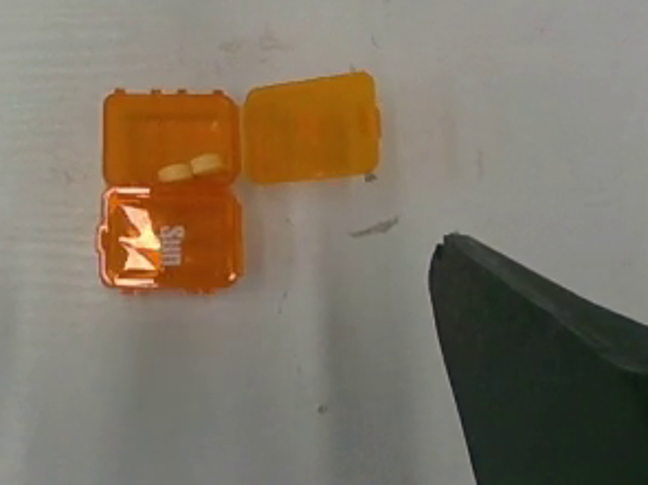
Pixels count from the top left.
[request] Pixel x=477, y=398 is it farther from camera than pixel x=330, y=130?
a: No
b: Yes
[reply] a: No
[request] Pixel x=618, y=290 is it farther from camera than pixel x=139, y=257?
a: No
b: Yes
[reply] b: Yes
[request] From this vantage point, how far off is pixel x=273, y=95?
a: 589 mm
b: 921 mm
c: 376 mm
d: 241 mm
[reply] d: 241 mm
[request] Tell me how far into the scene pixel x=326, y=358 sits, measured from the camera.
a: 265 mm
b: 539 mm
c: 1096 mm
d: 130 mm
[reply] a: 265 mm
